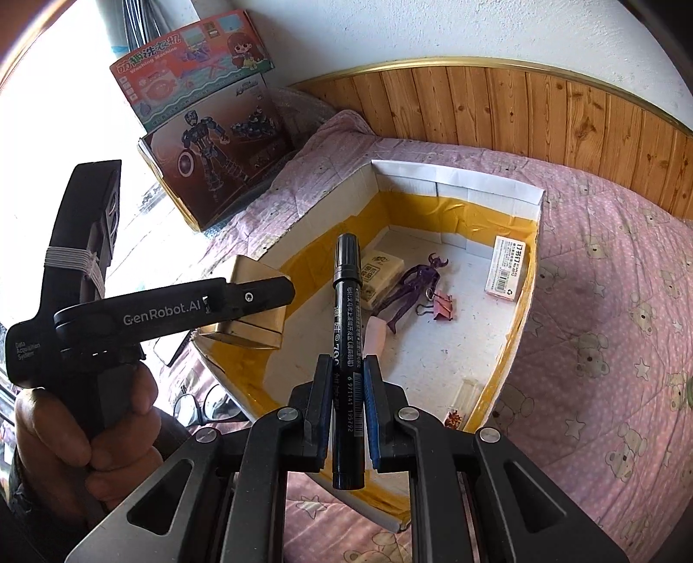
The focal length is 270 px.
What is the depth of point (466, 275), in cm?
31.2
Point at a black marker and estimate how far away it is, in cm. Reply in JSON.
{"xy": [347, 427], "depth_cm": 10.2}
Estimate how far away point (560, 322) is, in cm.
23.2
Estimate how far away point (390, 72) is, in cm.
49.0
